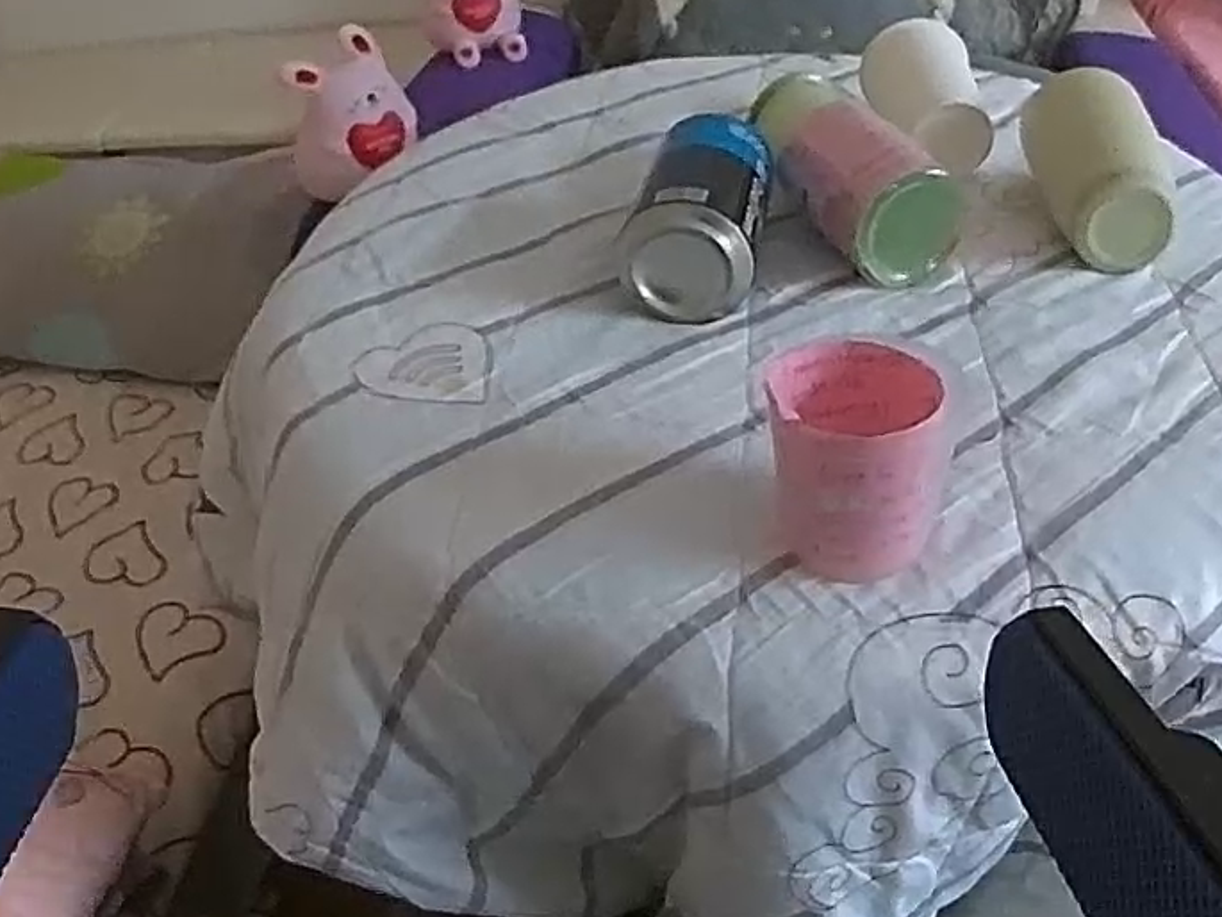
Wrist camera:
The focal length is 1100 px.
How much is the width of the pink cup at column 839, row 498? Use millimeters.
Just about 57 millimeters.
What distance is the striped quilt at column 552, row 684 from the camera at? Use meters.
Its depth is about 0.377 meters.
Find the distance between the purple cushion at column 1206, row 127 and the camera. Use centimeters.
That's 93.6 centimeters.
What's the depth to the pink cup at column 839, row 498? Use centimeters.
About 34.5 centimeters from the camera.
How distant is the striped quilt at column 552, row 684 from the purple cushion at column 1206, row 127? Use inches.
Approximately 36.5 inches.
